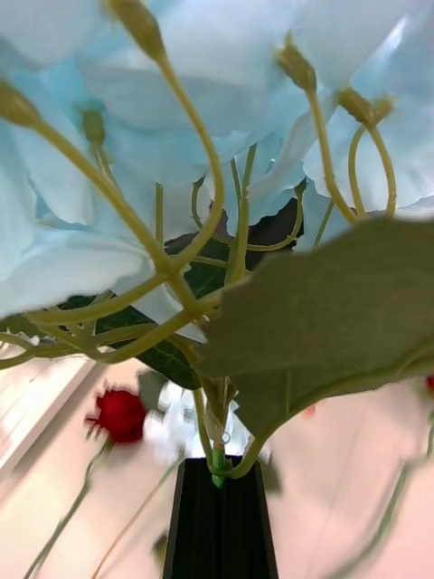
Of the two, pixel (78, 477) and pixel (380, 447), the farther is pixel (78, 477).
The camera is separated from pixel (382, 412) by 426 millimetres.
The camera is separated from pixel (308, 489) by 401 millimetres.
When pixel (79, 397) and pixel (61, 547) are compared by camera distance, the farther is pixel (79, 397).
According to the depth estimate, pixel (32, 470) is 552 millimetres from the camera.
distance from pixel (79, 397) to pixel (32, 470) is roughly 126 millimetres
